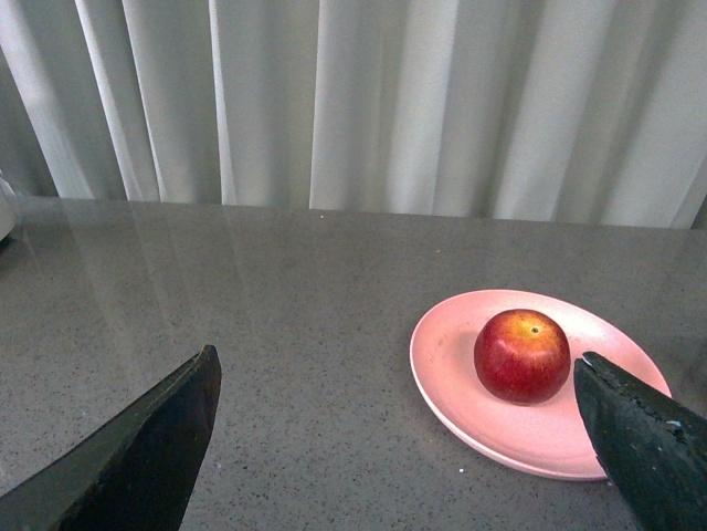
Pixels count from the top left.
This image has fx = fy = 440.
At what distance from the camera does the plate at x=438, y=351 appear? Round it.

Depth: 17 in.

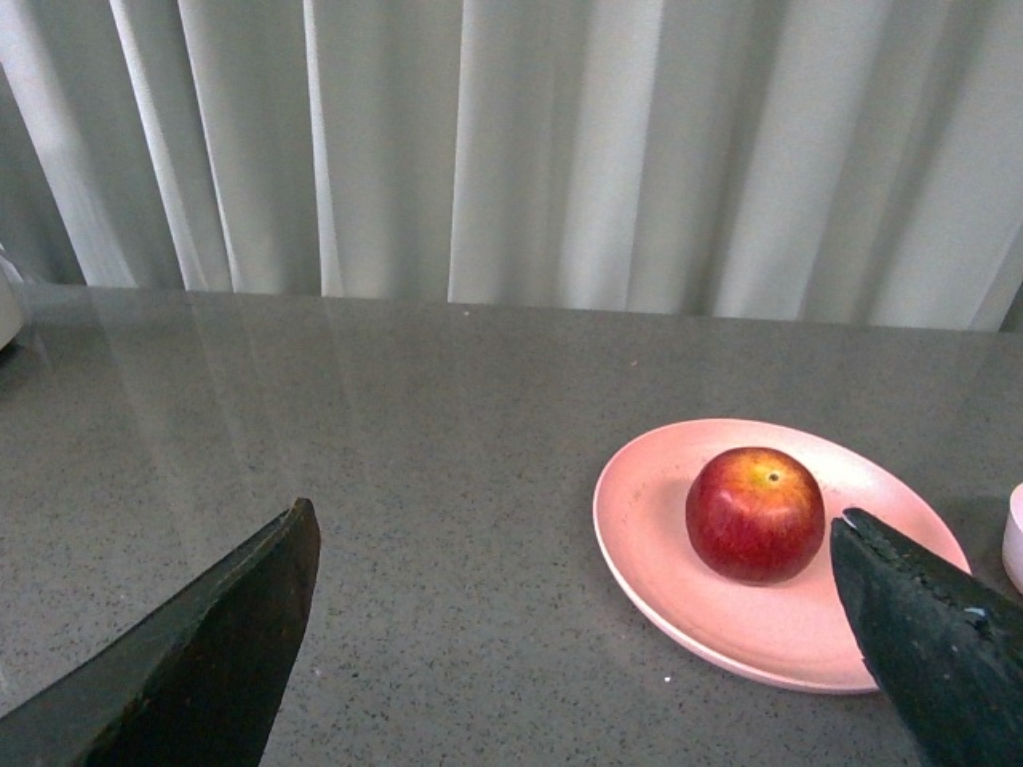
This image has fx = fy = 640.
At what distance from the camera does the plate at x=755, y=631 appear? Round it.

Depth: 14 in.

